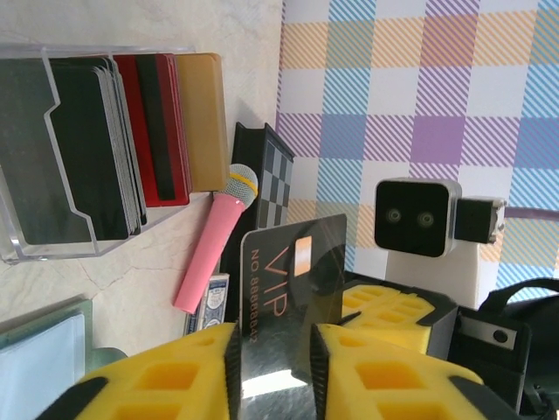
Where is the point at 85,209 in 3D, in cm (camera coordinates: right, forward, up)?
(-9.7, 17.4, 0.1)

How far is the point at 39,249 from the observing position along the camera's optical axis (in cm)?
19.7

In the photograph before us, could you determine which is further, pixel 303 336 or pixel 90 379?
pixel 303 336

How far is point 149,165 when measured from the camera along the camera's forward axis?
206 millimetres

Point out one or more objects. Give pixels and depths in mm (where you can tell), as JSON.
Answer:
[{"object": "black credit card", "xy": [288, 280], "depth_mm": 102}, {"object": "clear rack", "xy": [35, 245]}]

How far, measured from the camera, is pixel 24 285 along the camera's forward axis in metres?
0.19

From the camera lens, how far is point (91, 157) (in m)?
0.17

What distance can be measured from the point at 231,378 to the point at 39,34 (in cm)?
21.2

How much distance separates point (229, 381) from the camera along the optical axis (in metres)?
0.07

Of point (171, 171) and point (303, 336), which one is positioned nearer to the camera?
point (303, 336)

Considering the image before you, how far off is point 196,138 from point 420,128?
53.9 cm

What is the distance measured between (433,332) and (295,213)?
59.4 cm

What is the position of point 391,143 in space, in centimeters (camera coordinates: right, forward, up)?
(22.5, 65.8, 13.1)

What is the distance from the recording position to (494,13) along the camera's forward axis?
588 mm

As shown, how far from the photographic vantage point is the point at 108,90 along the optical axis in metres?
0.16

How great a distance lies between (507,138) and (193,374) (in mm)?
706

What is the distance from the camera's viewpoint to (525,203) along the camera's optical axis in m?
0.61

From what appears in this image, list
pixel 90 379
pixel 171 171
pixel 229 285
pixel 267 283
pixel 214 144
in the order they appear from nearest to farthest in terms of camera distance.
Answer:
pixel 90 379
pixel 267 283
pixel 171 171
pixel 214 144
pixel 229 285
